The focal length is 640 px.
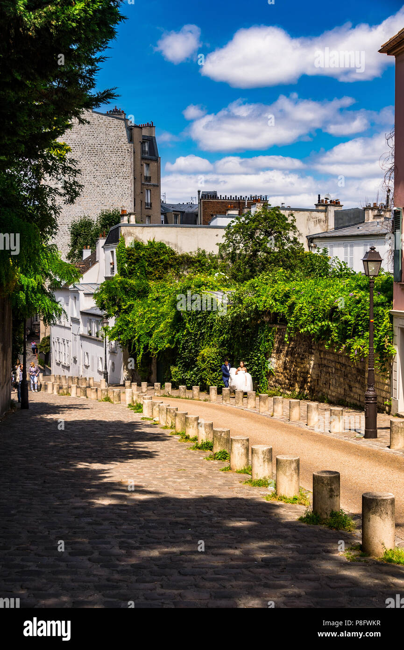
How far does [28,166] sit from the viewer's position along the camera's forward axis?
1319cm

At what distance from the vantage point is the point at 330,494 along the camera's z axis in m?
7.27

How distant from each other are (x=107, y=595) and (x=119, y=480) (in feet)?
15.4

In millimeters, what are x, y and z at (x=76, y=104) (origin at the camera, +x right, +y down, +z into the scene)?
(-1902, -3347, 9742)

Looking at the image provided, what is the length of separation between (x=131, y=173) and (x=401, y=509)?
2306 inches

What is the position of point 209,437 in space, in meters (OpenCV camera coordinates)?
(0.15, 2.30, 13.12)

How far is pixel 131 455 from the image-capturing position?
1203cm

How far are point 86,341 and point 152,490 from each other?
129 feet

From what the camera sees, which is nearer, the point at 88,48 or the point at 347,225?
the point at 88,48

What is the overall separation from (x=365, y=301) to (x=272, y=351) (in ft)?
22.6

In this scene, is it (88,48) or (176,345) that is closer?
(88,48)

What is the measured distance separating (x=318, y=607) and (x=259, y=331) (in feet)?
66.8

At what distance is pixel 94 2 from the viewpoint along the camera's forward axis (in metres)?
8.15

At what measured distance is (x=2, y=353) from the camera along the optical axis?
1997cm

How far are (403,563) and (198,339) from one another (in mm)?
22681

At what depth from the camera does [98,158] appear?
6181 centimetres

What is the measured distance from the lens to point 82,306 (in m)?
48.3

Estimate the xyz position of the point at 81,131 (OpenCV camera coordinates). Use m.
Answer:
(-11.44, -18.30, 60.59)

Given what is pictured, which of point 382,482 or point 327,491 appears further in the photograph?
point 382,482

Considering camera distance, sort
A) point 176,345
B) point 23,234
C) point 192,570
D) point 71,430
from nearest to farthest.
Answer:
point 192,570 < point 23,234 < point 71,430 < point 176,345

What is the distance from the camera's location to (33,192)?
1453cm

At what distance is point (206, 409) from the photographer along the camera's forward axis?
20.2 m

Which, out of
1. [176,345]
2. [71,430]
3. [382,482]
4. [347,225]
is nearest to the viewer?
[382,482]
